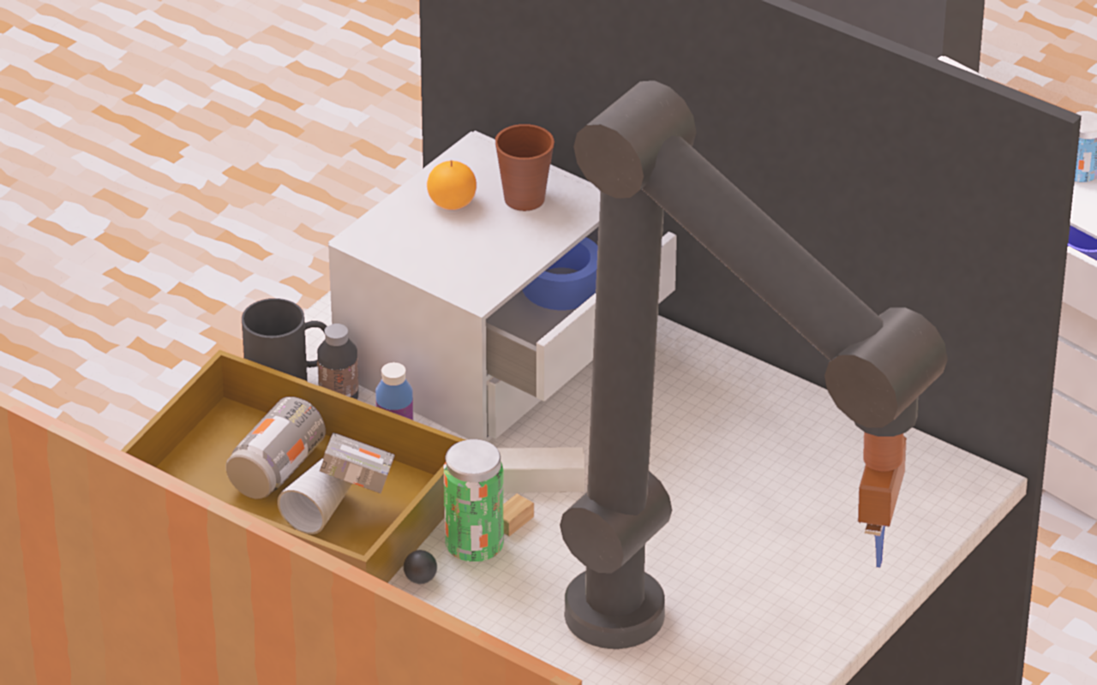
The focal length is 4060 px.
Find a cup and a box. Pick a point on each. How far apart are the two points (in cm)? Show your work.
Cup: at (524, 165), depth ≈ 525.3 cm
Box: at (356, 463), depth ≈ 509.1 cm
Gap in the image plane ≈ 43.4 cm
Depth gap = 525.3 - 509.1 = 16.2 cm
Total distance = sqrt(gap in the image plane^2 + depth gap^2) = sqrt(43.4^2 + 16.2^2) = 46.3 cm
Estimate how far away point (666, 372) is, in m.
5.394
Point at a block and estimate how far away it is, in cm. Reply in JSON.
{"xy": [517, 514], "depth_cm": 513.4}
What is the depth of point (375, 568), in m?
5.025
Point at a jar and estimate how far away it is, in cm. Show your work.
Pixel: (474, 501)
Edge pixels: (472, 440), (475, 561)
Apparent size = sqrt((475 - 472)^2 + (561 - 440)^2) = 121 px
True size ≈ 15.9 cm
Depth = focal length * true size / apparent size = 4060 * 15.9 / 121 = 533.5 cm
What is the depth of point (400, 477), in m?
5.223
